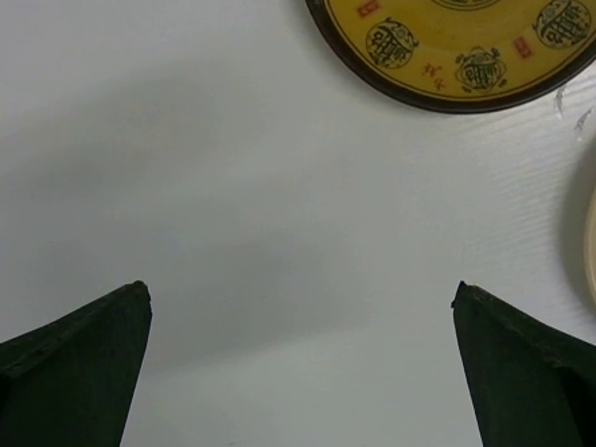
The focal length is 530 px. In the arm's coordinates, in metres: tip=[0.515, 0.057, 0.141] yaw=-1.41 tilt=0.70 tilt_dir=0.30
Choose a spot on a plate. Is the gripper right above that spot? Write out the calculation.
Plate: pixel (463, 8)
Spot straight below the gripper: (338, 224)
Error right in the picture ≈ 0.057 m
Error up in the picture ≈ 0.100 m
Picture right, in the arm's axes = (cos(yaw), sin(yaw)) = (cos(-1.41), sin(-1.41)) = (0.160, -0.987)
Picture up, in the arm's axes = (-sin(yaw), cos(yaw)) = (0.987, 0.160)
Move = error right × picture right + error up × picture up = 0.057 × (0.160, -0.987) + 0.100 × (0.987, 0.160) = (0.108, -0.040) m
New position = tip + move = (0.515, 0.057) + (0.108, -0.040) = (0.623, 0.017) m
Length of the move = √(0.108² + (-0.040)²) = 0.115 m
Lined up (within 0.02 m)? 0.115 ≥ 0.02, so no
